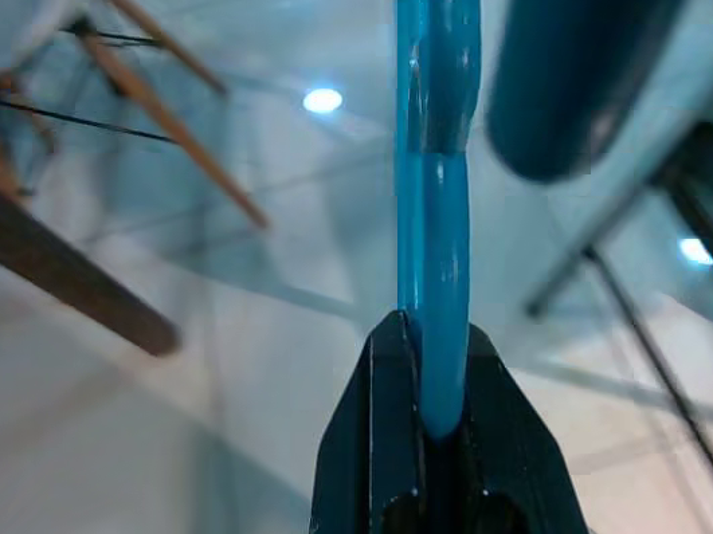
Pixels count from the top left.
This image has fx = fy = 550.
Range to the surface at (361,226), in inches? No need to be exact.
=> It's about 34 in away.
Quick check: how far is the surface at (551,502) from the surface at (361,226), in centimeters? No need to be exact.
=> Close to 80 cm.
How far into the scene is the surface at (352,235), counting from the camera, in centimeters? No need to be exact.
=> The camera is 85 cm from the surface at (352,235).
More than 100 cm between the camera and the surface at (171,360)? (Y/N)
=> N
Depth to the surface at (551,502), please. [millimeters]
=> I'd say 63 mm.
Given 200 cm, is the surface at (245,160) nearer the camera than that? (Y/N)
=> Y
